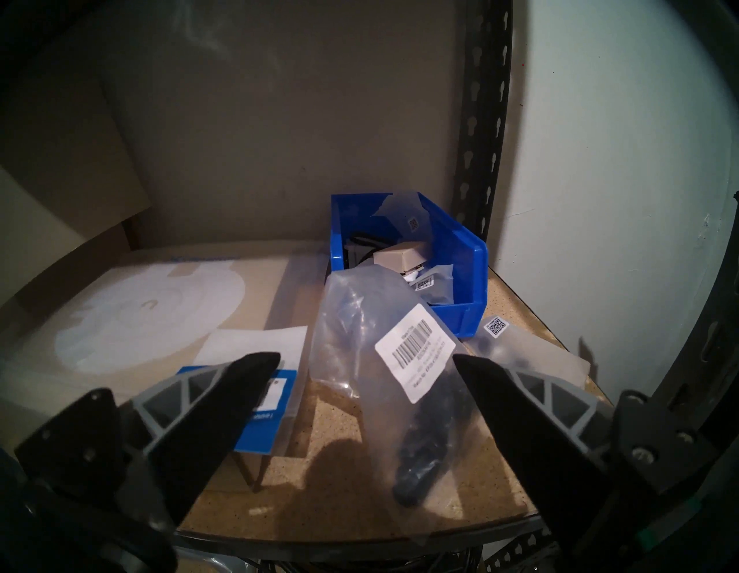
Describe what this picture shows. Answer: A two-fingered gripper reaches toward a clear plastic bag with a barcode label on a shelf, with a blue bin behind it and cardboard and packets to the left.
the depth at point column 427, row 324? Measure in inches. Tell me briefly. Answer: I'd estimate 5.6 in.
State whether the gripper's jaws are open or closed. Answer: Open
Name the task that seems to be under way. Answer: Picking up a bagged item from a shelf
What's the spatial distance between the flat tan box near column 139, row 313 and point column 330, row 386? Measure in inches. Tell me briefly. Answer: It's about 5.6 in.
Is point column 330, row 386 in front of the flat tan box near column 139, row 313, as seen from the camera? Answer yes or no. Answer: yes
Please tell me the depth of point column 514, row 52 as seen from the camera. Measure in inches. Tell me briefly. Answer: 10.9 in from the camera.
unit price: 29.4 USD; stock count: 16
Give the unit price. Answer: 29.4 USD
